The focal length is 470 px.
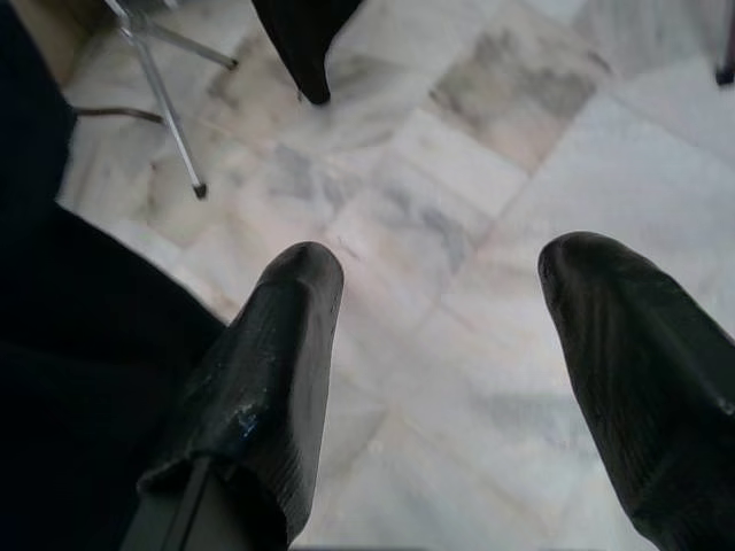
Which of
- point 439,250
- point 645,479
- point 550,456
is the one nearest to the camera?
point 645,479

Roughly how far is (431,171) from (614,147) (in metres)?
0.33

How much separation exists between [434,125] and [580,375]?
916mm

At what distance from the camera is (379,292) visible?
0.82 m

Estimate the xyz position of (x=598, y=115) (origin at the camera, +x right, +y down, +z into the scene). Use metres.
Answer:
(0.425, -0.285, 0.845)

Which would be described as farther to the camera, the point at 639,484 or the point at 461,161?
the point at 461,161

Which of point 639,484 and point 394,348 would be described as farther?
point 394,348

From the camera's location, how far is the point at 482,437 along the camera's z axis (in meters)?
0.69

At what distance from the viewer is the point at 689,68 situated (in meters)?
0.84

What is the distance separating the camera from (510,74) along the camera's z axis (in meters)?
0.94

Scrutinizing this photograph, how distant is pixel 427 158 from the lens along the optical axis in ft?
2.97

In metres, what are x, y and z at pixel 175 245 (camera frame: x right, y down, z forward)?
(-0.416, -0.055, 0.999)

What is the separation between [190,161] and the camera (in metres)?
1.00

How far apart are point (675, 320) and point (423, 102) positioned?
0.98m

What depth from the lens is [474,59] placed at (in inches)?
38.93

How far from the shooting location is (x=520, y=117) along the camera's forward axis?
34.89 inches

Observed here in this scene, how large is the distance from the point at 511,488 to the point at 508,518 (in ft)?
0.13

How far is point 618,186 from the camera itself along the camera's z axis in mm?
784

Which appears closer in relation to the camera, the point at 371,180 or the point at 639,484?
the point at 639,484

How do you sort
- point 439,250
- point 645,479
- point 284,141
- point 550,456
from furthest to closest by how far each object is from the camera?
point 284,141 → point 439,250 → point 550,456 → point 645,479

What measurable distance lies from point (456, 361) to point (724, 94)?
663mm

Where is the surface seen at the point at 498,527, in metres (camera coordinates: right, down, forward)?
(0.181, 0.354, 0.633)

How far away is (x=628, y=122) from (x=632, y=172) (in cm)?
10.6
